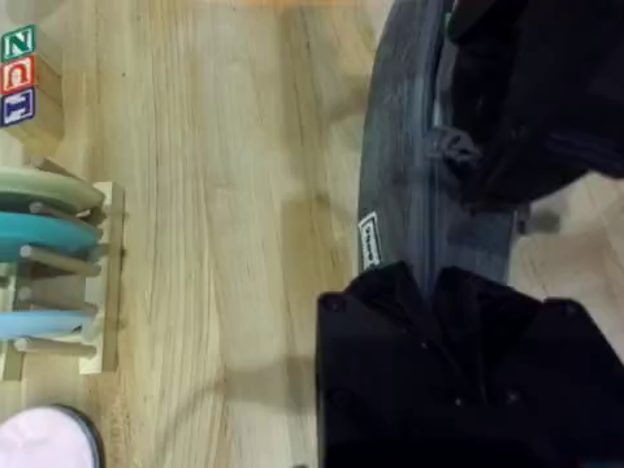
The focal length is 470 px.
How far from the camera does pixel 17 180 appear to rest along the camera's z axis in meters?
0.235

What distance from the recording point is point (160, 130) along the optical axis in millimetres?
345

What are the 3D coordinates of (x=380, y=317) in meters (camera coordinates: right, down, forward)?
(0.020, 0.024, 0.136)

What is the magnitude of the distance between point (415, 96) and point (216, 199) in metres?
0.157

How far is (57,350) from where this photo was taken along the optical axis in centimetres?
25.6

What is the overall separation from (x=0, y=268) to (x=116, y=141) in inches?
4.61

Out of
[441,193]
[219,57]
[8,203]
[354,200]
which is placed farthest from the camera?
[219,57]

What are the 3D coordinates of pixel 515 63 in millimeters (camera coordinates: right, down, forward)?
(56, -47, 131)

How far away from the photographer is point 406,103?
21.8 centimetres

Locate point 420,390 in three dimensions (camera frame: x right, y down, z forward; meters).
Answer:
(0.025, 0.036, 0.108)

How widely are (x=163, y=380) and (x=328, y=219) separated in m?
0.141

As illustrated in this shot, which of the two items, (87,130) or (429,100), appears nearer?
(429,100)

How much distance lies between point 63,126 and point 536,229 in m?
0.341

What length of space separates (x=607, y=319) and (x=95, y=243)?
0.293 m

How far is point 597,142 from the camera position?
12.2 centimetres

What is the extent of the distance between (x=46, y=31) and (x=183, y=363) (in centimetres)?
31.3

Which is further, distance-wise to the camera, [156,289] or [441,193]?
[156,289]

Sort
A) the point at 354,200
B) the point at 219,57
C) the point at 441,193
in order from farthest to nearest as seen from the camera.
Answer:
the point at 219,57 > the point at 354,200 > the point at 441,193

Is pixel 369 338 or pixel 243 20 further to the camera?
pixel 243 20

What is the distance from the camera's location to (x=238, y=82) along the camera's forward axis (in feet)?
1.131

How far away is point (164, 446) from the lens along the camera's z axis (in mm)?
272

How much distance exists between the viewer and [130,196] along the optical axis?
0.331m

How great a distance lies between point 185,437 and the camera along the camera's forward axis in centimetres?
27.1
